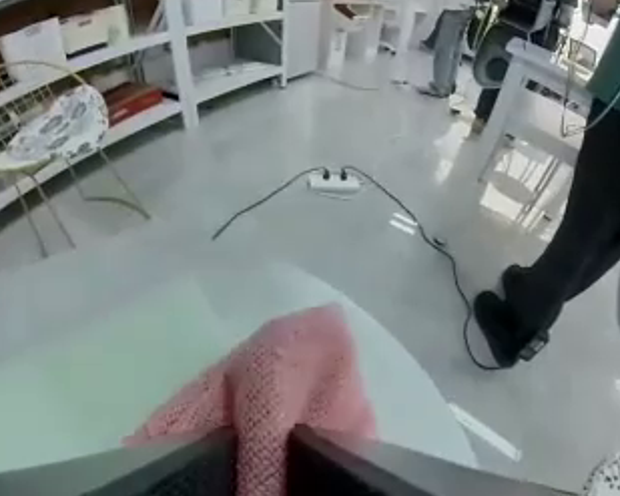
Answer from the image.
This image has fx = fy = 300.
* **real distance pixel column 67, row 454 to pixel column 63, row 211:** 153cm
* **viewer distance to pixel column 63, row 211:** 116cm
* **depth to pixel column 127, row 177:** 138cm
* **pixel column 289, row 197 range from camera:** 138cm
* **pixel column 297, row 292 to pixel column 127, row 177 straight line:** 153cm
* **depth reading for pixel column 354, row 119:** 204cm
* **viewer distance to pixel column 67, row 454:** 9cm
